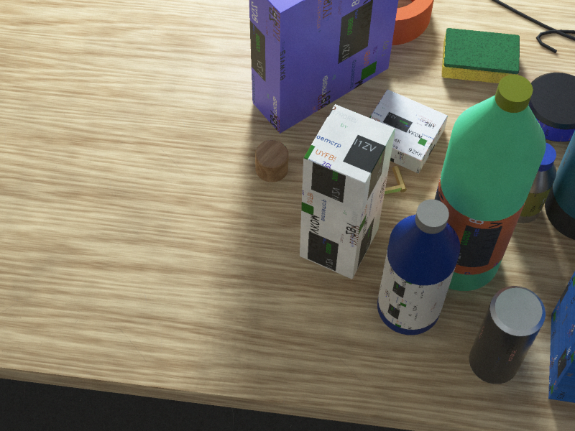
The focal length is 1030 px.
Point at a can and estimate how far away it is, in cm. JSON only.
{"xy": [506, 334], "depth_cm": 97.8}
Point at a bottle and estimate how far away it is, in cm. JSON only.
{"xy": [489, 178], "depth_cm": 94.3}
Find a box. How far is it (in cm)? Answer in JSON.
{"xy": [343, 189], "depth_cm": 100.1}
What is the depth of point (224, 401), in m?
1.086
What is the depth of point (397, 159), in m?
1.217
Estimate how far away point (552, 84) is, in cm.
124.4
